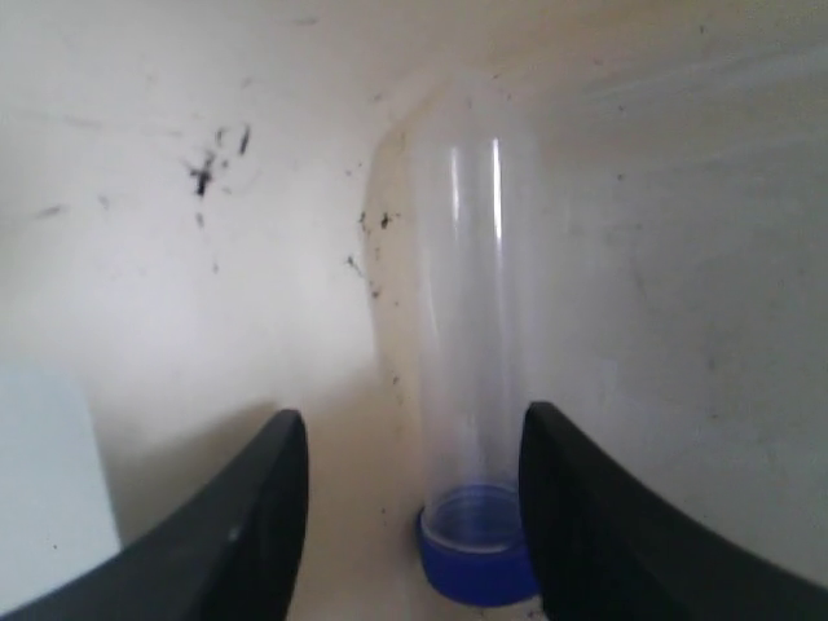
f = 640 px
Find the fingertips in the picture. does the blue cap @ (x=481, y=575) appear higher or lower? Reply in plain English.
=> In the picture, the blue cap @ (x=481, y=575) appears lower than the fingertips.
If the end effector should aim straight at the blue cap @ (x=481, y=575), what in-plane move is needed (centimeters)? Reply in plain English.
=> Aiming the tool tip at the blue cap @ (x=481, y=575) without moving forward requires 1.6 centimeters to the right and 3.7 centimeters down.
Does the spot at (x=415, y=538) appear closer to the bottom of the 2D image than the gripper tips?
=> Yes.
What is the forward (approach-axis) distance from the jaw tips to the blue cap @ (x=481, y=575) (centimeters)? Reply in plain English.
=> The gripper's remaining advance to be level with the blue cap @ (x=481, y=575) is 0.8 centimeters.
